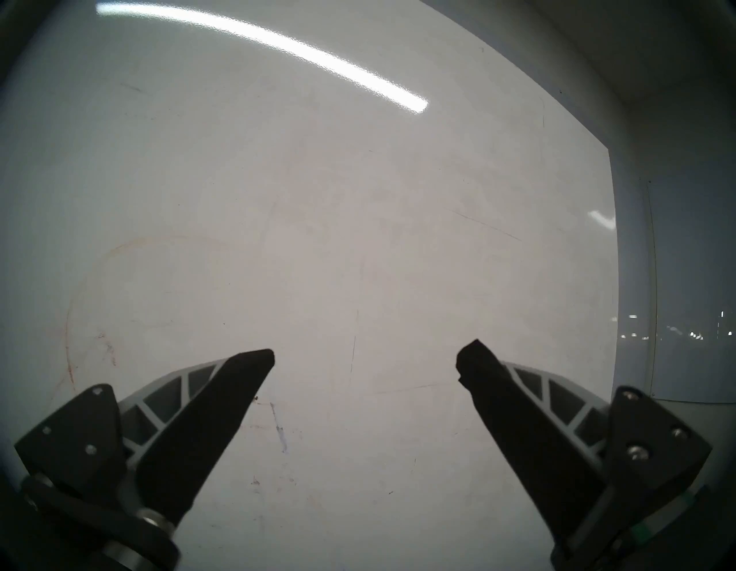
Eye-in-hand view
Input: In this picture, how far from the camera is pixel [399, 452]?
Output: 24.7 centimeters.
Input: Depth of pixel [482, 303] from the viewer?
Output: 30.0 centimeters.
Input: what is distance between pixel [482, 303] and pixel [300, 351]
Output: 20.0 centimeters.
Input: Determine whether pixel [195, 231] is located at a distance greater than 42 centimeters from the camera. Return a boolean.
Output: False
